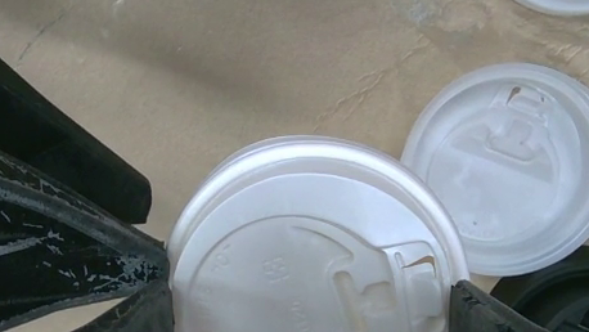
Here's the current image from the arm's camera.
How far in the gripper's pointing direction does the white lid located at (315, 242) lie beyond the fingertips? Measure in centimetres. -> Around 0.7 cm.
